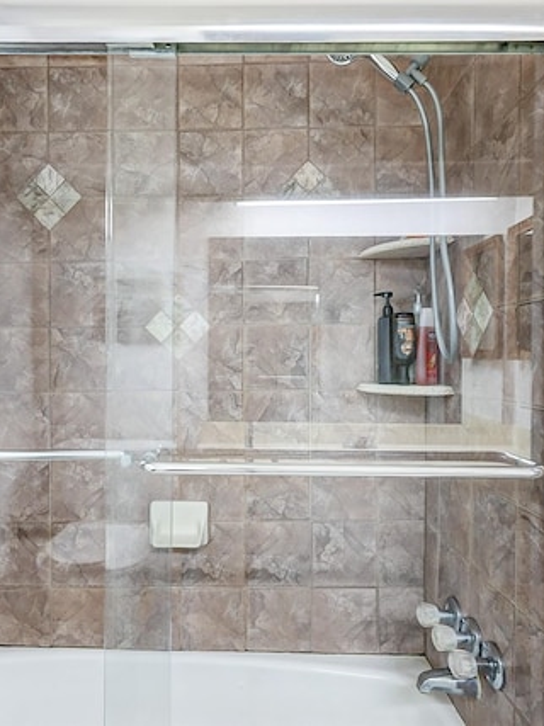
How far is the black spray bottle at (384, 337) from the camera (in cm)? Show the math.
Opposite edges: (384, 291), (385, 384)
True size ≈ 21.1 cm
Size in pixels = √((385 - 384)² + (384 - 291)²) = 93 px
Focal length ≈ 570 px
Depth = focal length × true size / size in pixels = 570 × 21.1 / 93 = 129.3 cm
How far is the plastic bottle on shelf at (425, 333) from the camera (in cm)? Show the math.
Opposite edges: (419, 292), (419, 385)
True size ≈ 20.5 cm
Size in pixels = 385 - 292 = 93 px
Depth = focal length × true size / size in pixels = 570 × 20.5 / 93 = 125.6 cm
